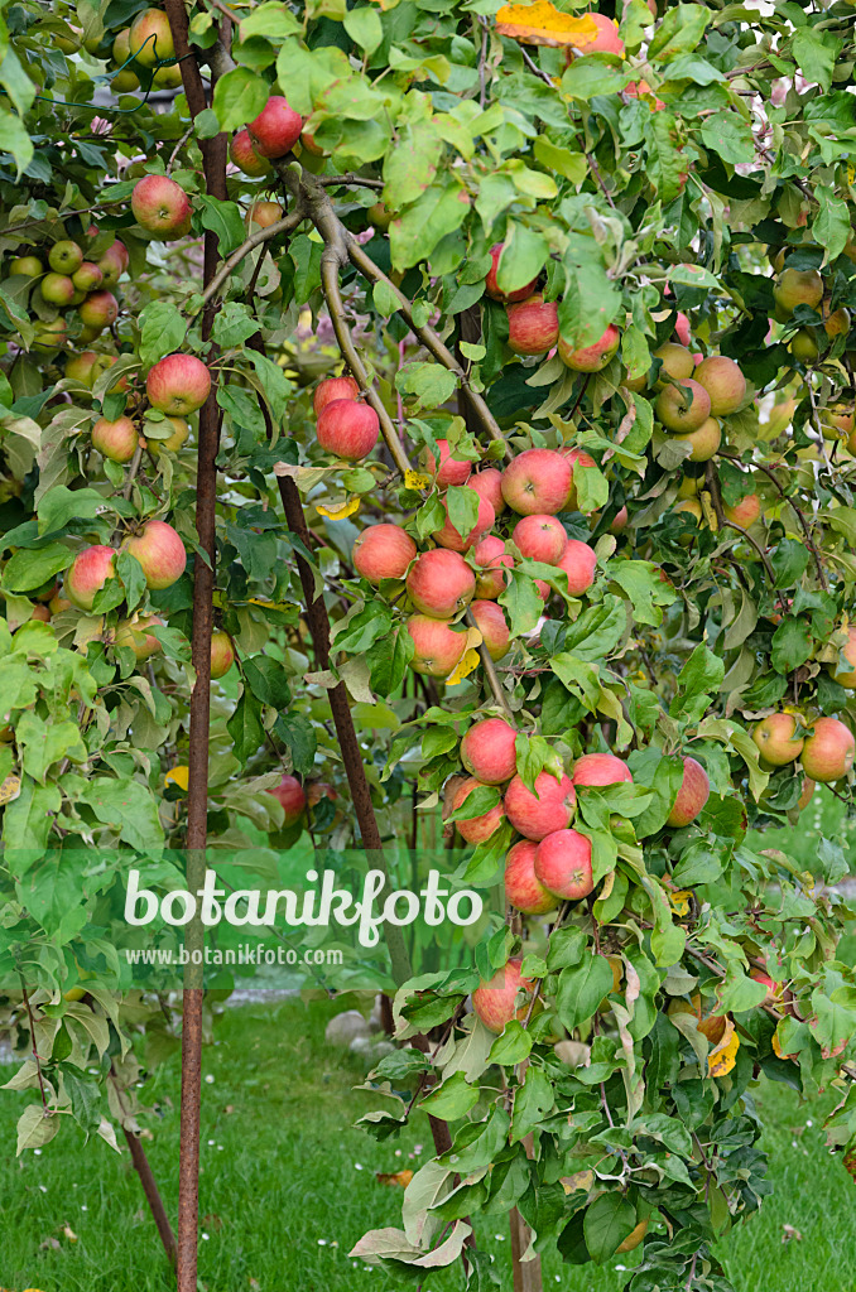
Q1. Which one is more distant from the lens: point (385, 652) or point (673, 410)?
A1. Point (673, 410).

Q2. Say which is more distant from the camera: the ripe apple seen at (527, 881) or point (842, 646).
A2. Point (842, 646).

Q3. Give me the range from the camera to point (788, 1018). [feet]
A3. 6.6 feet.

Q4. Can you measure the ripe apple seen at (527, 881) to point (673, 410) in feet?
A4. 2.6 feet.

Q5. How much distance lies between point (788, 1018) and point (842, 646), point to point in feet?
A5. 2.1 feet.

